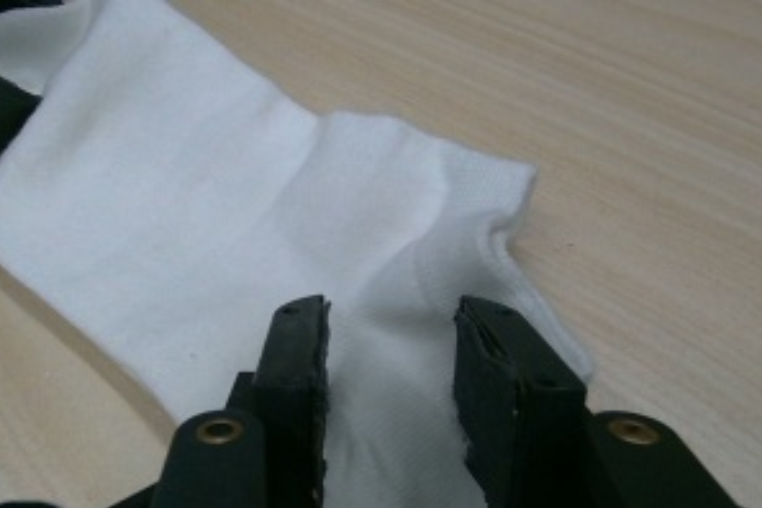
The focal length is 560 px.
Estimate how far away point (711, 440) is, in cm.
10.6
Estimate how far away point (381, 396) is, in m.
0.10
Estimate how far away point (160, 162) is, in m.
0.14
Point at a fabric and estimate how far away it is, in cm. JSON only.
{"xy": [183, 203], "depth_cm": 13.5}
